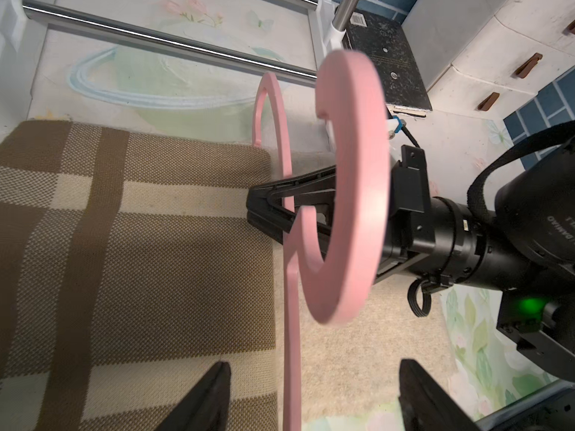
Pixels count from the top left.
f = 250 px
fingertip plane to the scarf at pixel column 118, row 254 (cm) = 11.0
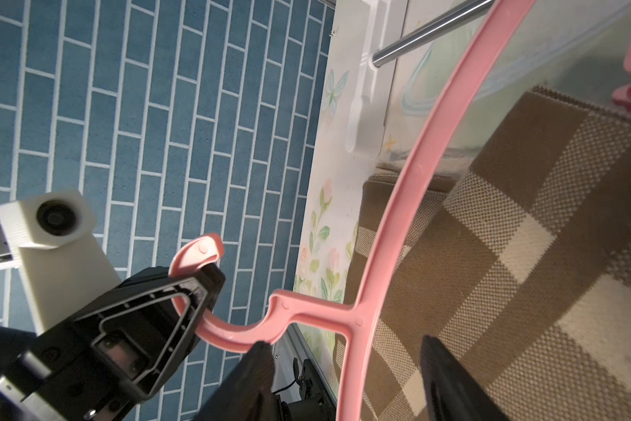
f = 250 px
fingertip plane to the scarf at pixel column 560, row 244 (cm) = 4.9
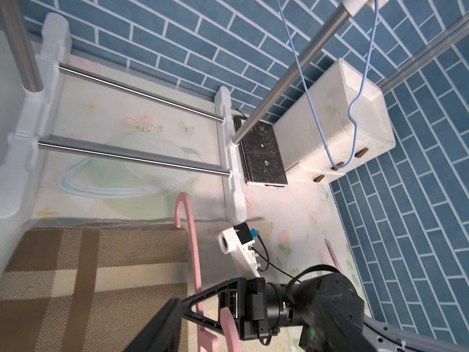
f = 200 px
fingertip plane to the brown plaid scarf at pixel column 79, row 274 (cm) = 13.9
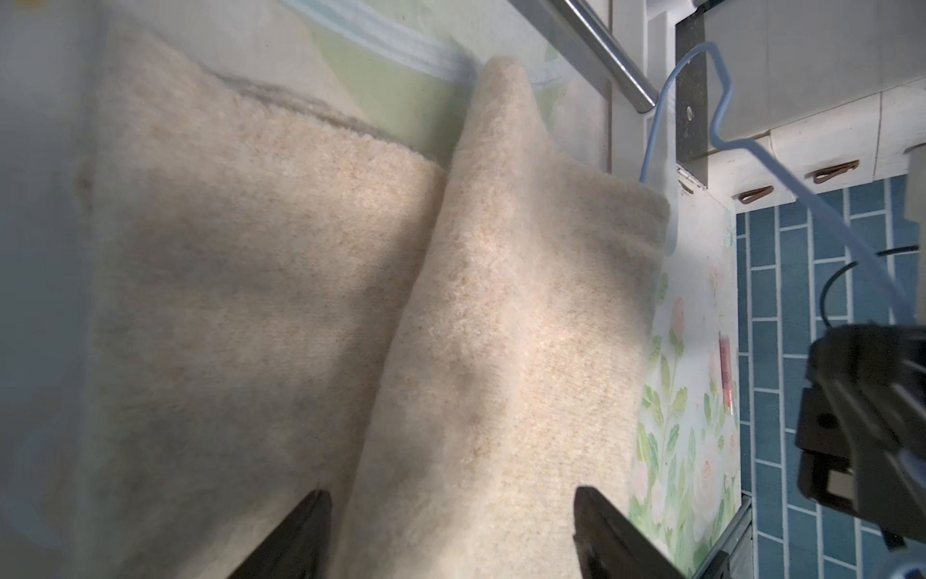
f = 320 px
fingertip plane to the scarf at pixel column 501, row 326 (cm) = 4.9
